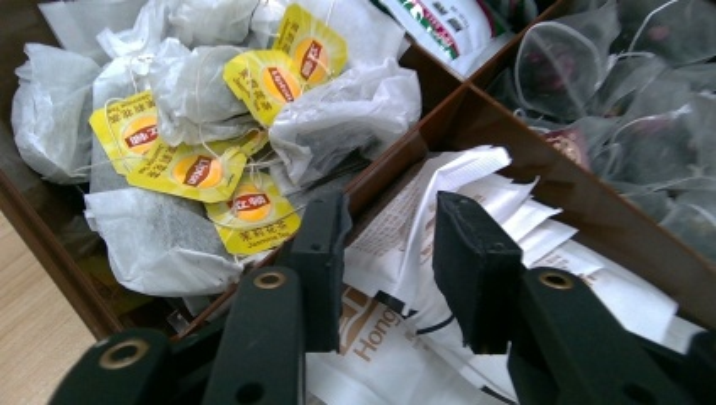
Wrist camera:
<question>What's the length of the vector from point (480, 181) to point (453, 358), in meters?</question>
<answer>Around 0.063 meters</answer>
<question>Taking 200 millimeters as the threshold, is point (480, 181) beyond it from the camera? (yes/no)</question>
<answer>No</answer>
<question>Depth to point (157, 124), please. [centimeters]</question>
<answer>Around 11.3 centimeters</answer>
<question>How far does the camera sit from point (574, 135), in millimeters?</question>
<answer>Around 137 millimeters</answer>
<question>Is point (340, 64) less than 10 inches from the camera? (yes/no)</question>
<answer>Yes</answer>
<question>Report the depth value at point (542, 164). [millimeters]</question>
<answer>Around 127 millimeters</answer>
